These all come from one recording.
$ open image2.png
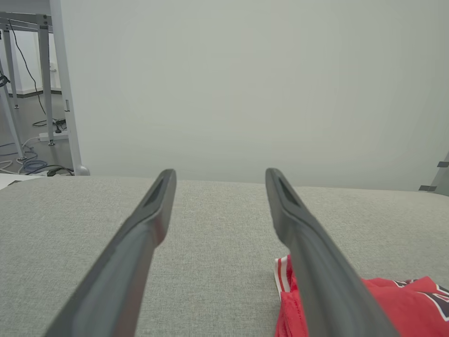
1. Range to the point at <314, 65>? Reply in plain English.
61 centimetres from the camera.
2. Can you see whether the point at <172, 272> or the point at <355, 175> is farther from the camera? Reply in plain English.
The point at <355, 175> is further.
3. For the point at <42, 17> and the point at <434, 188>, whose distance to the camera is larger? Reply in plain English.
The point at <42, 17> is deeper.
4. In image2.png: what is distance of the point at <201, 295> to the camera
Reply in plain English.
About 25 centimetres.
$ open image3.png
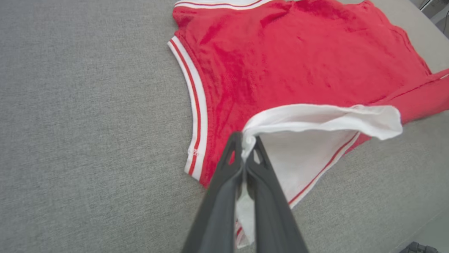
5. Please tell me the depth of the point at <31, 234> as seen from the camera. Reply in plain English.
That's 16 centimetres.
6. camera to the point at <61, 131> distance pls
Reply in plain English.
The point at <61, 131> sits about 19 centimetres away.
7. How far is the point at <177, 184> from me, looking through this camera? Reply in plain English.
About 19 centimetres from the camera.
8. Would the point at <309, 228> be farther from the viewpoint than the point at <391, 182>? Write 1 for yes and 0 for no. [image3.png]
0
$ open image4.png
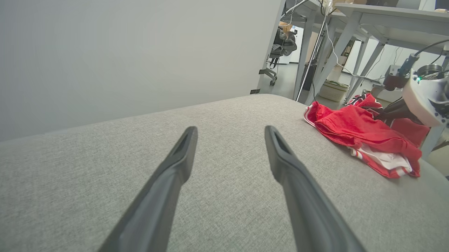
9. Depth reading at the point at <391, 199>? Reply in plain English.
The point at <391, 199> sits about 23 centimetres away.
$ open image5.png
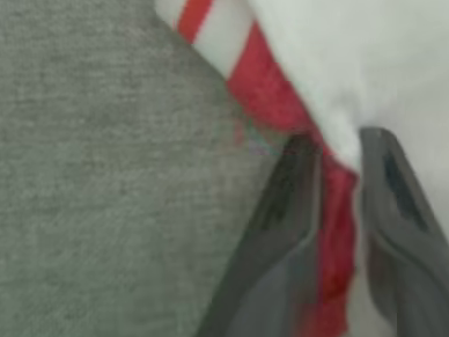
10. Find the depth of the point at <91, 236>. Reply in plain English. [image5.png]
Somewhere near 10 centimetres.
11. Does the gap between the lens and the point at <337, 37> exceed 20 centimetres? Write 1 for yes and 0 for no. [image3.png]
1
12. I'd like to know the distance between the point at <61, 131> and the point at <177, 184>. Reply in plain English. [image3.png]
Looks like 11 centimetres.
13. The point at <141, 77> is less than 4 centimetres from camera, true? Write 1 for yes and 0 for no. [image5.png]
0
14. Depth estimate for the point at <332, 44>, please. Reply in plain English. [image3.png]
Close to 30 centimetres.
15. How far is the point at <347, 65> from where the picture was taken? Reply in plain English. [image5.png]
9 centimetres from the camera.
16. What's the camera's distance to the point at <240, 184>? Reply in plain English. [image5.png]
Looks like 9 centimetres.
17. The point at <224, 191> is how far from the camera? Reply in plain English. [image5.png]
9 centimetres, roughly.
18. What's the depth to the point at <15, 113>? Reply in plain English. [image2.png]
Estimated at 194 centimetres.
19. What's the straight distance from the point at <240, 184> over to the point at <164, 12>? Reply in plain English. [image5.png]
The distance is about 3 centimetres.
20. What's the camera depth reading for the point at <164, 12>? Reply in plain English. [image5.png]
9 centimetres or so.
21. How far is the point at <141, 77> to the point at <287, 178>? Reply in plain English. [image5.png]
It comes to 3 centimetres.
